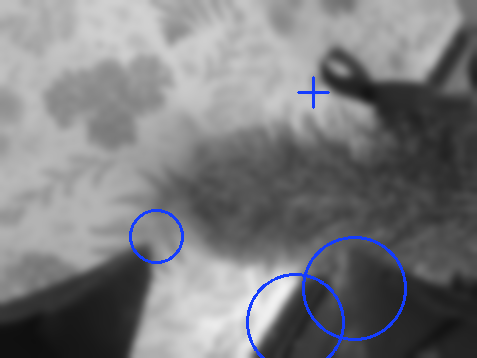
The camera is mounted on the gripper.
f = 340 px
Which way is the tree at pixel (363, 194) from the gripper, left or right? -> right
